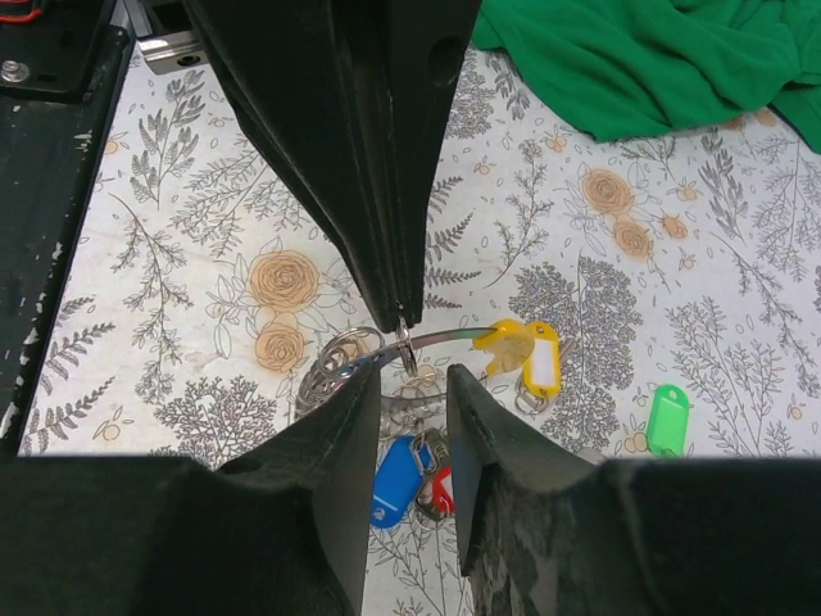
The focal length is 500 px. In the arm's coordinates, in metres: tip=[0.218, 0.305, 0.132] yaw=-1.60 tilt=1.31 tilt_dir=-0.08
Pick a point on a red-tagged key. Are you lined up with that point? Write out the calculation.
Red-tagged key: at (440, 494)
Going straight down, the gripper lands at: (370, 448)
Gap right in the picture ≈ 0.037 m
Gap up in the picture ≈ -0.022 m
Picture right, in the arm's axes = (cos(yaw), sin(yaw)) = (cos(-1.60), sin(-1.60)) = (-0.029, -1.000)
Picture up, in the arm's axes = (-sin(yaw), cos(yaw)) = (1.000, -0.029)
Move = gap right * picture right + gap up * picture up = 0.037 * (-0.029, -1.000) + (-0.022) * (1.000, -0.029) = (-0.023, -0.036) m
Goal = tip + move = (0.218, 0.305) + (-0.023, -0.036) = (0.195, 0.269) m
Distance to move = sqrt((-0.023)^2 + (-0.036)^2) = 0.043 m
Lined up (within 0.02 m)? 0.043 >= 0.02, so no
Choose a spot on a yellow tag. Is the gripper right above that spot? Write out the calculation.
Yellow tag: at (543, 366)
Going straight down, the gripper lands at: (370, 448)
Gap right in the picture ≈ 0.099 m
Gap up in the picture ≈ 0.050 m
Picture right, in the arm's axes = (cos(yaw), sin(yaw)) = (cos(-1.60), sin(-1.60)) = (-0.029, -1.000)
Picture up, in the arm's axes = (-sin(yaw), cos(yaw)) = (1.000, -0.029)
Move = gap right * picture right + gap up * picture up = 0.099 * (-0.029, -1.000) + 0.050 * (1.000, -0.029) = (0.047, -0.100) m
Goal = tip + move = (0.218, 0.305) + (0.047, -0.100) = (0.265, 0.205) m
Distance to move = sqrt(0.047^2 + (-0.100)^2) = 0.110 m
Lined up (within 0.02 m)? 0.110 >= 0.02, so no
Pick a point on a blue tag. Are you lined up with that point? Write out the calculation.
Blue tag: at (398, 481)
Going straight down, the gripper lands at: (370, 448)
Gap right in the picture ≈ 0.014 m
Gap up in the picture ≈ -0.017 m
Picture right, in the arm's axes = (cos(yaw), sin(yaw)) = (cos(-1.60), sin(-1.60)) = (-0.029, -1.000)
Picture up, in the arm's axes = (-sin(yaw), cos(yaw)) = (1.000, -0.029)
Move = gap right * picture right + gap up * picture up = 0.014 * (-0.029, -1.000) + (-0.017) * (1.000, -0.029) = (-0.017, -0.014) m
Goal = tip + move = (0.218, 0.305) + (-0.017, -0.014) = (0.201, 0.291) m
Distance to move = sqrt((-0.017)^2 + (-0.014)^2) = 0.022 m
Lined up (within 0.02 m)? 0.022 >= 0.02, so no
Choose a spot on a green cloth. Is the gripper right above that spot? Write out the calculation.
Green cloth: at (622, 67)
Going straight down, the gripper lands at: (370, 448)
Gap right in the picture ≈ 0.175 m
Gap up in the picture ≈ 0.279 m
Picture right, in the arm's axes = (cos(yaw), sin(yaw)) = (cos(-1.60), sin(-1.60)) = (-0.029, -1.000)
Picture up, in the arm's axes = (-sin(yaw), cos(yaw)) = (1.000, -0.029)
Move = gap right * picture right + gap up * picture up = 0.175 * (-0.029, -1.000) + 0.279 * (1.000, -0.029) = (0.274, -0.183) m
Goal = tip + move = (0.218, 0.305) + (0.274, -0.183) = (0.492, 0.122) m
Distance to move = sqrt(0.274^2 + (-0.183)^2) = 0.329 m
Lined up (within 0.02 m)? 0.329 >= 0.02, so no
